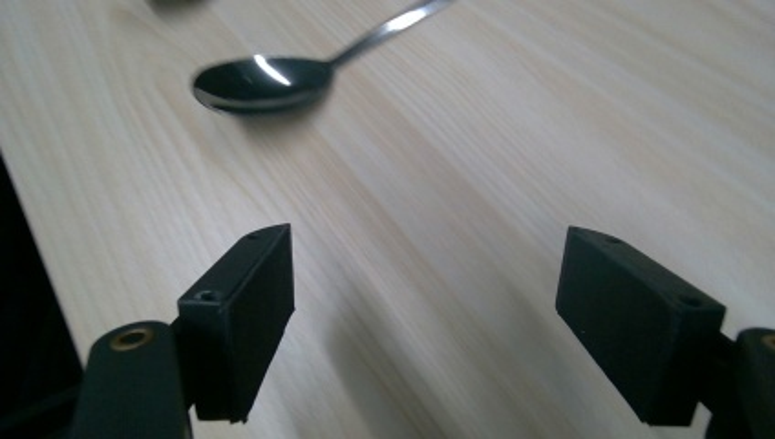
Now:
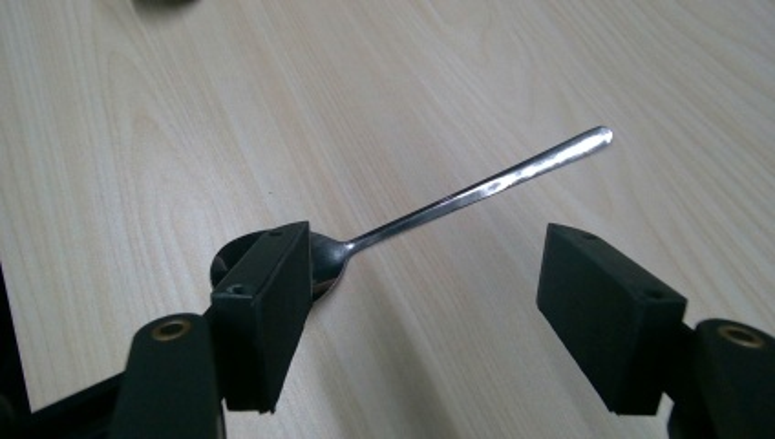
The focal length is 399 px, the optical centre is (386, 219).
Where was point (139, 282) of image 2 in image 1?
[135, 143]
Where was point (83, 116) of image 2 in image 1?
[62, 21]
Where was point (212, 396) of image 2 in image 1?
on the gripper
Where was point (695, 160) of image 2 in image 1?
out of view
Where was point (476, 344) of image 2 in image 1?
[491, 125]
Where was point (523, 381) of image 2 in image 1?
[552, 148]
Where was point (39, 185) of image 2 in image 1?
[28, 85]
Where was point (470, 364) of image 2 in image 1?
[489, 144]
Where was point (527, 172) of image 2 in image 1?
out of view
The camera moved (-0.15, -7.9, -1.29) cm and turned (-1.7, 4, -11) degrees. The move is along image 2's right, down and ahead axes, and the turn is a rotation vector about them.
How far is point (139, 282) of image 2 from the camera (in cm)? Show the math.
Match in image 1: (135, 143)
Lens distortion: small
With the camera's turn undone = (135, 143) rotated by (1.7, -4, 11) degrees = (114, 75)
Disparity in y = 75 − 282 = -207 px
Pixels from centre = 75 − 219 = -144 px
Depth = (focal length × move down − pixels from centre × move ahead) ÷ disparity = (399 × (-7.9) − (-144) × (-1.29)) ÷ (-207) = (-3152.1 − 185.76) ÷ (-207) = -3337.86 ÷ (-207) = 16.1 cm
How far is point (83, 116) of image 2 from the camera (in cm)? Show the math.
Match in image 1: (62, 21)
Lens distortion: small
With the camera's turn undone = (62, 21) rotated by (1.7, -4, 11) degrees = (56, -72)
Disparity in y = -72 − 116 = -188 px
Pixels from centre = -72 − 219 = -291 px
Depth = (focal length × move down − pixels from centre × move ahead) ÷ disparity = (399 × (-7.9) − (-291) × (-1.29)) ÷ (-188) = (-3152.1 − 375.39) ÷ (-188) = -3527.49 ÷ (-188) = 18.8 cm
